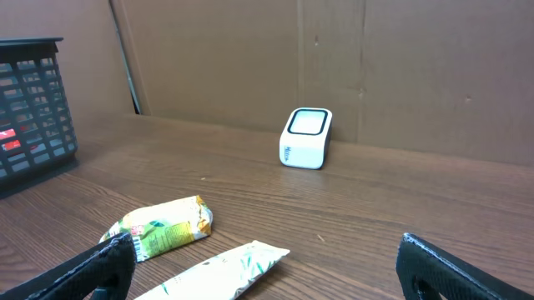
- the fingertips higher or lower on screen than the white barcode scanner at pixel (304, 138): Lower.
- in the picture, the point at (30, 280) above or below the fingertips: Below.
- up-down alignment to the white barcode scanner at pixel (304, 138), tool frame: 128 millimetres down.
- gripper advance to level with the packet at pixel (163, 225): 201 millimetres.
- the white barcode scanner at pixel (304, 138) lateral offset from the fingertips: 75 millimetres to the right.
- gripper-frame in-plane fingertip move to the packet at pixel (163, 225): 130 millimetres to the left / 162 millimetres down.
